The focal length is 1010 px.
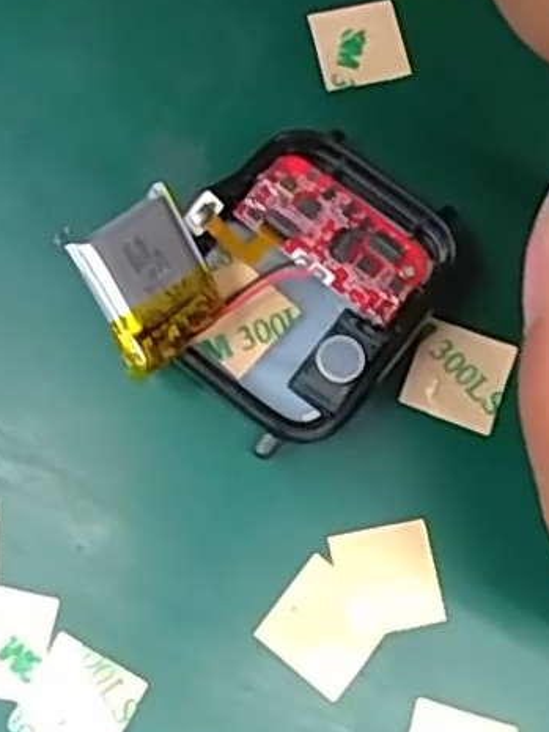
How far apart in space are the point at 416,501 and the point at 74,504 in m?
0.05

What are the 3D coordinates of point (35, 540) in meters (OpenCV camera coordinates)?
(-0.037, 0.027, 0.158)

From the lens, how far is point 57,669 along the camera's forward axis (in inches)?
6.04

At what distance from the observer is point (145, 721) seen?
15.3cm

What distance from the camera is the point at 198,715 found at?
0.15m

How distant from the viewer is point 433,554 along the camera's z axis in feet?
0.52

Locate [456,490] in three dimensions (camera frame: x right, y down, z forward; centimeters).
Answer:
(2.8, 1.9, 16.1)

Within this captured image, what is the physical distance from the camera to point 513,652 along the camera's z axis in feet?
0.51

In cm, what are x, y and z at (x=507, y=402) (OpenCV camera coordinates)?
(3.7, 0.6, 16.3)

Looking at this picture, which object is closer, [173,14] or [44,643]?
[44,643]

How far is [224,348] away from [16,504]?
0.04m

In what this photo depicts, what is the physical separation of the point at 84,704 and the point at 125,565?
0.066 feet

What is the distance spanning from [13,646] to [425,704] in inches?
2.43

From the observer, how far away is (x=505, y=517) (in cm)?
16.0

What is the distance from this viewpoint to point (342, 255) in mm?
159

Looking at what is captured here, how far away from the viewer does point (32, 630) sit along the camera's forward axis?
154mm

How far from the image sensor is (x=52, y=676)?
15.3 cm

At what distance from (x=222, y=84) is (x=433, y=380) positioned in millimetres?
62

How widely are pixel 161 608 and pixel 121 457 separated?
2.4 cm

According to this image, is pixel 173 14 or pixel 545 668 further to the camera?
pixel 173 14
